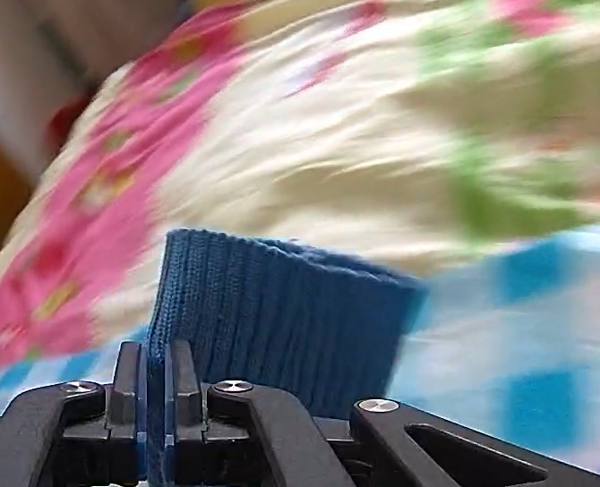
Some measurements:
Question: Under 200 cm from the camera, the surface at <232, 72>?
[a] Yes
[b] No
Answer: a

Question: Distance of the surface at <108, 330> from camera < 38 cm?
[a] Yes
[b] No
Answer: b

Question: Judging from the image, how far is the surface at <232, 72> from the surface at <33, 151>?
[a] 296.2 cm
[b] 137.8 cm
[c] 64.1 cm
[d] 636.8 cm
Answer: b

